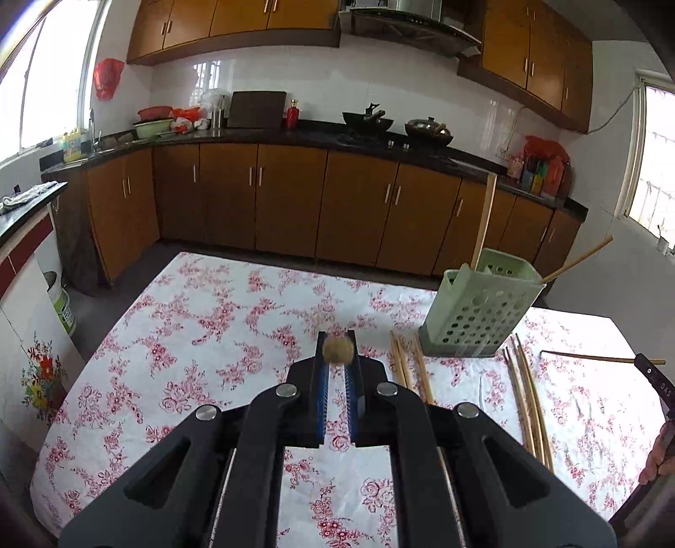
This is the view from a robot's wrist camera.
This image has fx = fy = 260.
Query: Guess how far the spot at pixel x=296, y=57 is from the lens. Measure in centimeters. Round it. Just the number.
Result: 133
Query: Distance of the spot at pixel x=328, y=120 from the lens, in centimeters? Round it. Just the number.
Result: 158
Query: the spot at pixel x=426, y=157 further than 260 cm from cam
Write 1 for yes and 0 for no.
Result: 0
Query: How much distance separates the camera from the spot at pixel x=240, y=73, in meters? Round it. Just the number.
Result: 1.38
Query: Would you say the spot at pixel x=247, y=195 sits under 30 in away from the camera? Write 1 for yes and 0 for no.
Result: 0
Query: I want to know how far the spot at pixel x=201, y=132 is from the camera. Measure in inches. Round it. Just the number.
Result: 53
